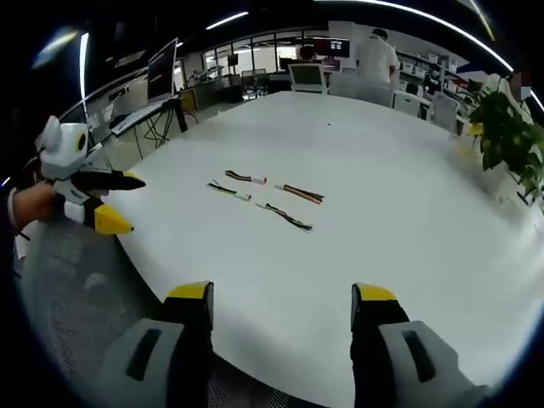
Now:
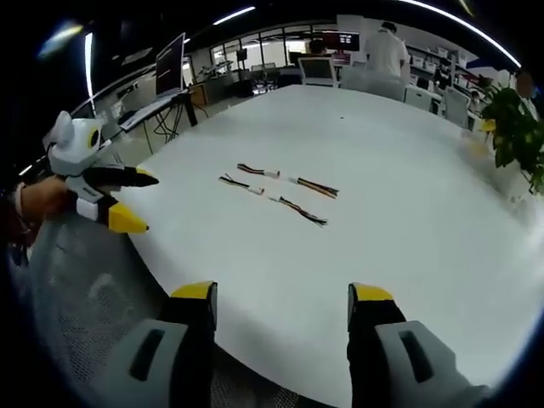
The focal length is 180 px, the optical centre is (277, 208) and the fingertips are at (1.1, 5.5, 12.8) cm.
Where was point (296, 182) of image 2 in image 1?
[282, 188]
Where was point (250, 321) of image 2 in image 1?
[246, 324]
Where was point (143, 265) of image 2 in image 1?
[132, 267]
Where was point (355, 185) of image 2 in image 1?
[343, 191]
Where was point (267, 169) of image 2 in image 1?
[254, 176]
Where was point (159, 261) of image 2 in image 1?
[147, 263]
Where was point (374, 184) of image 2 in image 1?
[360, 190]
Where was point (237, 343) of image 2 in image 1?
[233, 347]
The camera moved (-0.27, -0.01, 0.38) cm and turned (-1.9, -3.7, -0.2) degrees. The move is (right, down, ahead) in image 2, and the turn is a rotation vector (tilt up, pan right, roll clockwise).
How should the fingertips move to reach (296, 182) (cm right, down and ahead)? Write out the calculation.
Match in image 1: (282, 188)
Lens distortion: small
Without the rotation = (282, 188) rotated by (1.9, 3.7, 0.2) degrees = (294, 182)
Shift in x = 294 − 296 = -2 px, too small to triangulate
Depth by eye ≈ 29.0 cm
Right of the camera = (x − centre x) × depth ÷ focal length = (296 − 277) × 29.0 ÷ 180 = 3.1 cm
Down from the camera = (y − centre y) × depth ÷ focal length = (182 − 208) × 29.0 ÷ 180 = -4.2 cm
From the fingertips = (right, down, depth) − fingertips = (3.1, -4.2, 29.0) − (1.1, 5.5, 12.8) = (2.0, -9.7, 16.2) cm
Between the fingers? no
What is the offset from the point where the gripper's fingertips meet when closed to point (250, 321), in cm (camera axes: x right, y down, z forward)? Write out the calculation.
Match in image 1: (246, 324)
Lens distortion: too large to triangulate
Depth by eye ≈ 15.2 cm
Right of the camera ≈ -2.7 cm
Down from the camera ≈ 11.3 cm
From the fingertips = (right, down, depth) − fingertips = (-2.7, 11.3, 15.2) − (1.1, 5.5, 12.8) = (-3.8, 5.8, 2.4) cm
Between the fingers? no
